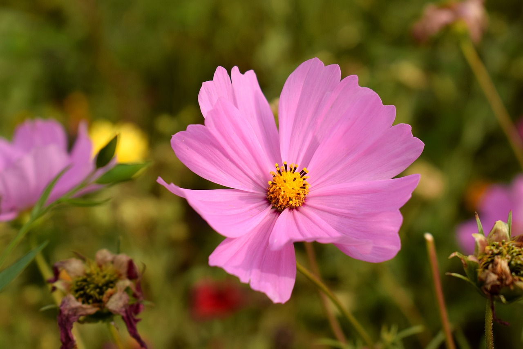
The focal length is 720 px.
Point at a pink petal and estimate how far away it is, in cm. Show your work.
Pixel: (364, 156)
Opposite edges: (308, 168), (422, 142)
Apparent size = sqrt((422 - 308)^2 + (168 - 142)^2) = 117 px
True size: about 3.1 cm
Distance from the camera = focal length * true size / apparent size = 720 * 3.1 / 117 = 19.1 cm
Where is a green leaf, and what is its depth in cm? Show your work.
Pixel: (121, 173)
Opposite edges: (96, 182), (148, 163)
Apparent size = sqrt((148 - 96)^2 + (182 - 163)^2) = 55 px
True size: about 1.5 cm
Distance from the camera = focal length * true size / apparent size = 720 * 1.5 / 55 = 19.6 cm
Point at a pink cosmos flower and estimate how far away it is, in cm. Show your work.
Pixel: (306, 177)
Opposite edges: (159, 177), (419, 175)
Apparent size = sqrt((419 - 159)^2 + (177 - 175)^2) = 260 px
True size: about 7.0 cm
Distance from the camera = focal length * true size / apparent size = 720 * 7.0 / 260 = 19.4 cm
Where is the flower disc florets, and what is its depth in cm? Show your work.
Pixel: (287, 187)
Opposite edges: (279, 210), (295, 164)
Apparent size = sqrt((295 - 279)^2 + (210 - 164)^2) = 49 px
True size: about 1.4 cm
Distance from the camera = focal length * true size / apparent size = 720 * 1.4 / 49 = 20.6 cm
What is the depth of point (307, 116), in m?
0.203
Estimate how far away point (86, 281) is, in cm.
19.5
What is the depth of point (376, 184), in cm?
18.8
